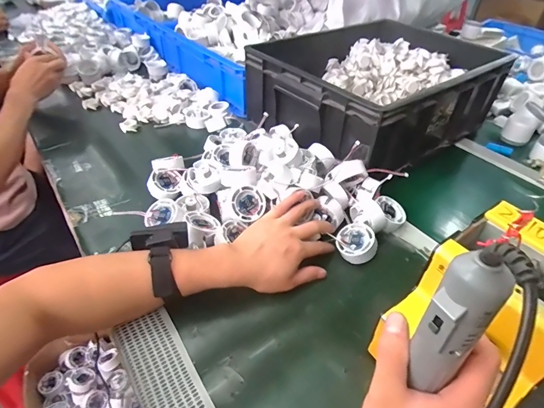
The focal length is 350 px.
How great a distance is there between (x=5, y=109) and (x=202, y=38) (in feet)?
1.496

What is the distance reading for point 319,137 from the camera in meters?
0.619

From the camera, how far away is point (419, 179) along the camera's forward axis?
0.785 m

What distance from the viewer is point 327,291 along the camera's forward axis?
47.2 cm

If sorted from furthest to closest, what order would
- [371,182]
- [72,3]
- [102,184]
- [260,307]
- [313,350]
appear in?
[72,3]
[102,184]
[371,182]
[260,307]
[313,350]

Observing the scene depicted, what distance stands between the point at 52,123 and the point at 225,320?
65.3 cm

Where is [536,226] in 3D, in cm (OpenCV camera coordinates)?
(26.7, 2.3, 35.1)

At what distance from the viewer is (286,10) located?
1.096 m

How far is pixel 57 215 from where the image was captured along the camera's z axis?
2.843 feet

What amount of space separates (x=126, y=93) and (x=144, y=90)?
7.2 cm

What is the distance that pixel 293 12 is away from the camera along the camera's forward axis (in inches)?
42.83

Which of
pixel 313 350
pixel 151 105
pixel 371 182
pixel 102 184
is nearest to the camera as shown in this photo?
pixel 313 350

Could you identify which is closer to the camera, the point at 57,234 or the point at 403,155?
the point at 403,155

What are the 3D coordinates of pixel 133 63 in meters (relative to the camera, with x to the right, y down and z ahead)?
(-0.428, -0.434, 1.079)

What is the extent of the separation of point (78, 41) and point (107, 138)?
2.245 ft

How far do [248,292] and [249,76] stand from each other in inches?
18.63

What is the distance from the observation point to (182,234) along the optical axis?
449mm

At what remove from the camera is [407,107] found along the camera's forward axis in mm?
536

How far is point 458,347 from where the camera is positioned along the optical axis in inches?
8.23

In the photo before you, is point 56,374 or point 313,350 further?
point 56,374

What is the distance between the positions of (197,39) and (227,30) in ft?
0.261

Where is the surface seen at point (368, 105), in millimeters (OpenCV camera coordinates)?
(143, -147, 519)

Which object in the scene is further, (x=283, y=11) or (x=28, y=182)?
(x=283, y=11)
